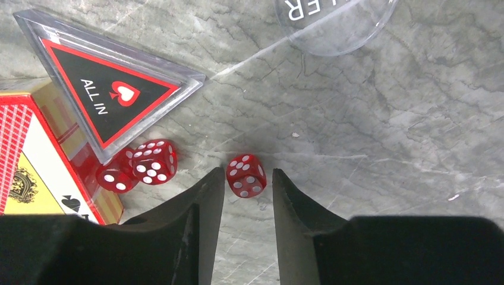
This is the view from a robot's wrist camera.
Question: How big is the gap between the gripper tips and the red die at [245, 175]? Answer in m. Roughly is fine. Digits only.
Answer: 0.01

